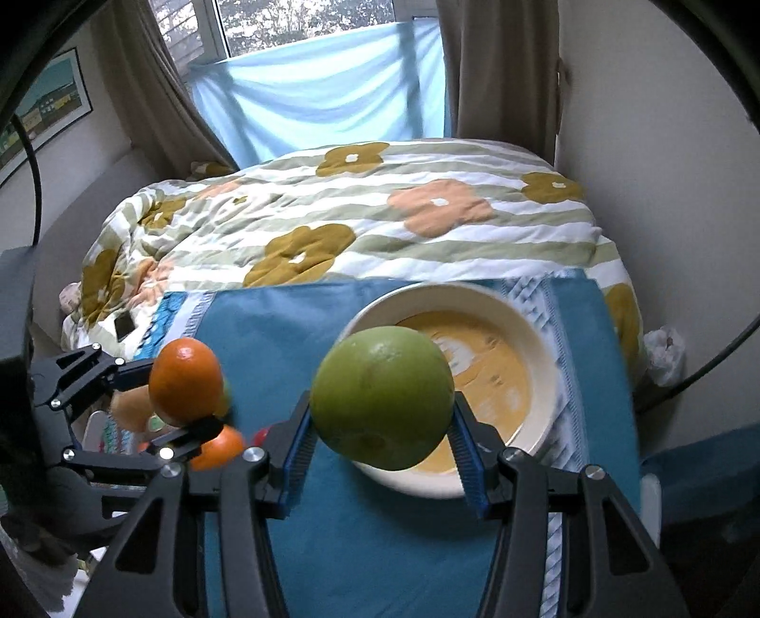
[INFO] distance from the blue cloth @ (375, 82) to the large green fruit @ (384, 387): 1513 millimeters
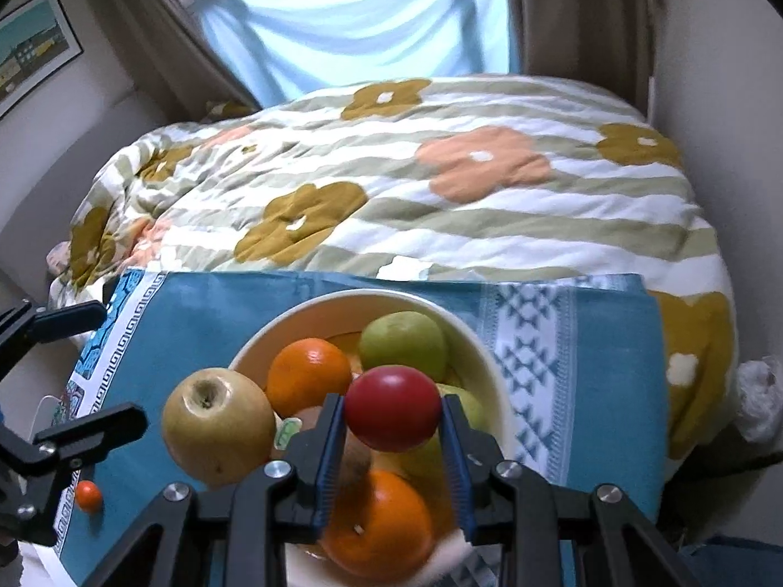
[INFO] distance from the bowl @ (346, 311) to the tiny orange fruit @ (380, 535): 154 millimeters
